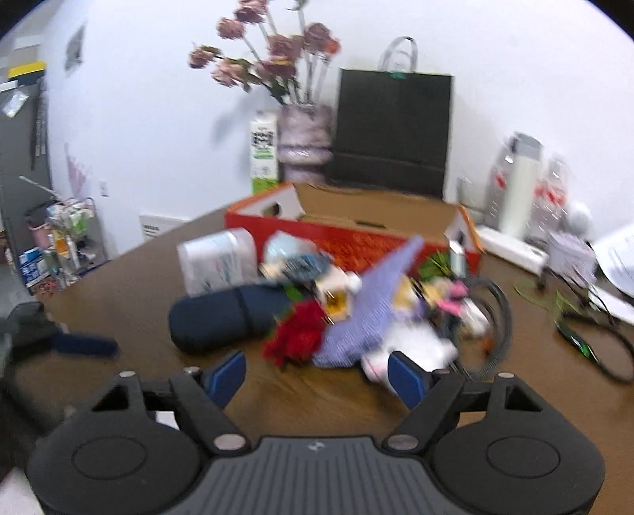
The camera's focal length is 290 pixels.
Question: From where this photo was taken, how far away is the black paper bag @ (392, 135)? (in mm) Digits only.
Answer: 534

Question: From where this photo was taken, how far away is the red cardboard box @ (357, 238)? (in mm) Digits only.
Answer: 323

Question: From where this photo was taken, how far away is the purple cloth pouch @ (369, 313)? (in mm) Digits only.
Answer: 217

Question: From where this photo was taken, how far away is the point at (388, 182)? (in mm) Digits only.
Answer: 580

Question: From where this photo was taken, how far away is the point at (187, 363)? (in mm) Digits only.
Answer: 232

